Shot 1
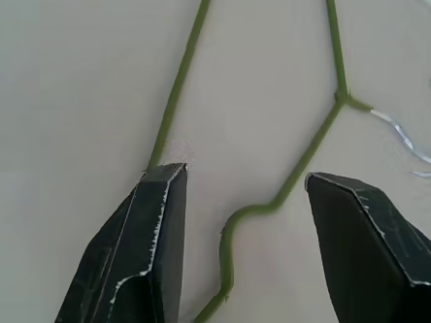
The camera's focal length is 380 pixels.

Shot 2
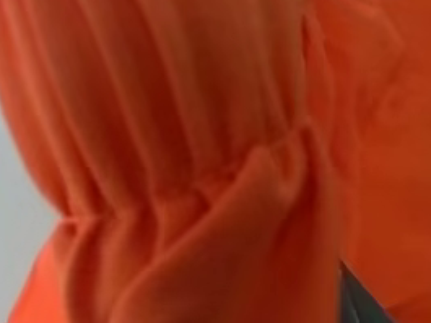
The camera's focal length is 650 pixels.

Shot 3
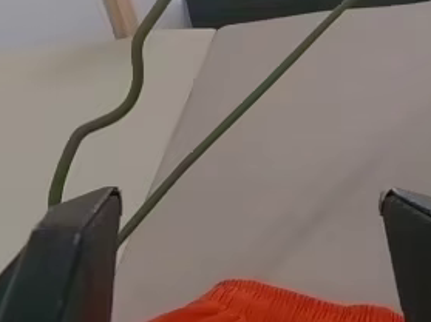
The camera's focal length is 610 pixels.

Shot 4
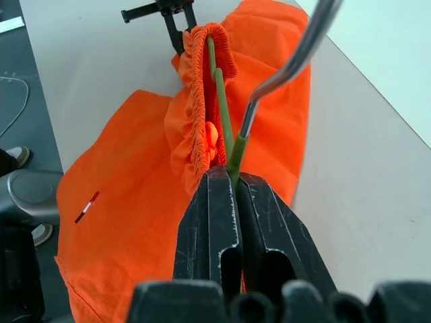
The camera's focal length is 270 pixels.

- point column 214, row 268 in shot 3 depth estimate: 43.4 centimeters
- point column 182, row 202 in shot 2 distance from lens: 6.4 centimeters
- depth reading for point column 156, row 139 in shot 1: 16.0 centimeters
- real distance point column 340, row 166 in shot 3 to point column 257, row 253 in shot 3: 10.9 centimeters
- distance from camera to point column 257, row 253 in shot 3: 43.5 centimeters
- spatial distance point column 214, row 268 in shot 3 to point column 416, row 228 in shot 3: 35.1 centimeters
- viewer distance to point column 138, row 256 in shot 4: 23.6 centimeters
